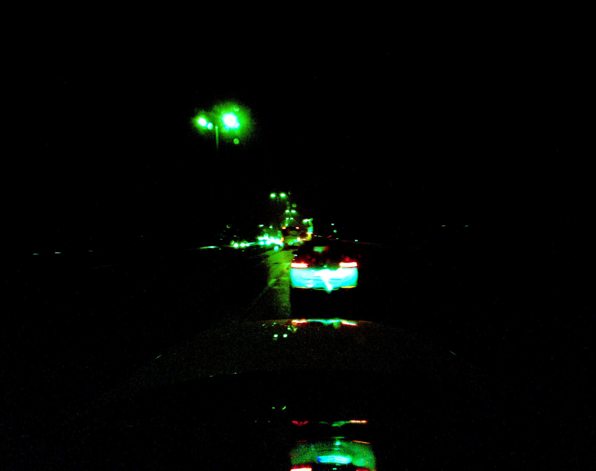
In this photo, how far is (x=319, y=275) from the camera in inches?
201

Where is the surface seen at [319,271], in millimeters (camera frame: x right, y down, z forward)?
(403, 854, 5129)

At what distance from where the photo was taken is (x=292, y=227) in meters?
31.6

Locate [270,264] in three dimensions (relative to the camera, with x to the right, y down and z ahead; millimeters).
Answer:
(-1760, 1693, 12568)

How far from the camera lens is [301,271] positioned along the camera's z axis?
17.0 feet

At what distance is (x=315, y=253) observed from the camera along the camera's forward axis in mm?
5186

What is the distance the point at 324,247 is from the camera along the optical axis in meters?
5.28

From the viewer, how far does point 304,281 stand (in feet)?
16.8

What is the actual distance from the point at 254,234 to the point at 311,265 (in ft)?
216

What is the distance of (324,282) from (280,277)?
3.80m

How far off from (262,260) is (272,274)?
582cm

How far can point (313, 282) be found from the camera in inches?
202

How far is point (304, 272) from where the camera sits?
5.18 metres

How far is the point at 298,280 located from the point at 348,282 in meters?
1.15

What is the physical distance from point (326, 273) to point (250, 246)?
18853 mm

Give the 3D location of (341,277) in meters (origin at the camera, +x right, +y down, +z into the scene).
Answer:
(0.92, 0.98, 5.16)

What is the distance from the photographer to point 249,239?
69208 mm
